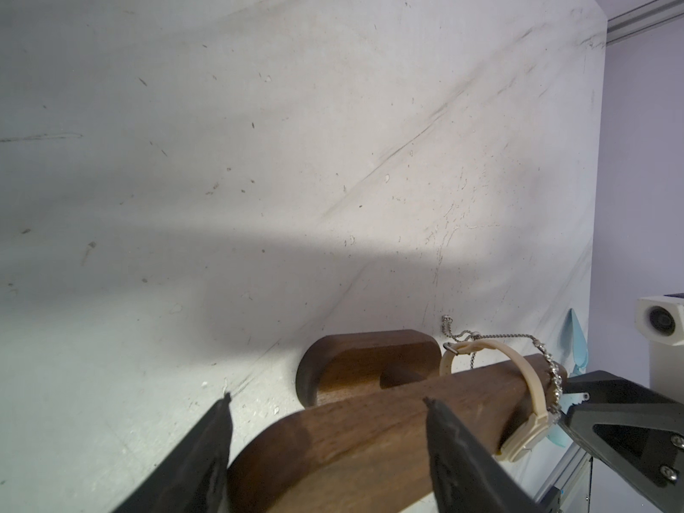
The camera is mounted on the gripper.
Relative to the camera, the spot at pixel (112, 278) sits at a depth of 12.2cm.
As the crow flies, the spot at pixel (609, 272) to the spot at pixel (308, 211) is 67.2cm.
From the camera's viewpoint, the closer of the spot at pixel (321, 475) and the spot at pixel (609, 272) is the spot at pixel (321, 475).
The camera's distance to the spot at pixel (129, 69) comes out to 12.0cm.
